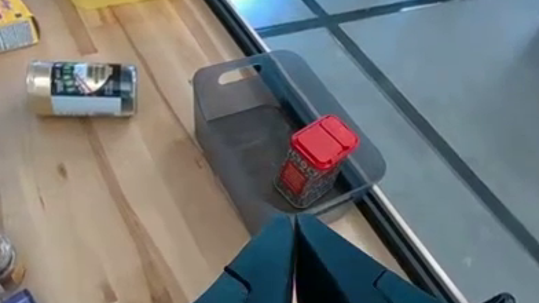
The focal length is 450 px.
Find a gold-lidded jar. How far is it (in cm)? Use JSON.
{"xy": [73, 88], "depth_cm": 47.0}
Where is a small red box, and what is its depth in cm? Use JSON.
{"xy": [326, 141], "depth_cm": 44.7}
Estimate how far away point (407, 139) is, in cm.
182.2
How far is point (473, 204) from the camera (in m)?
1.68
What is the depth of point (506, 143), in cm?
191.4
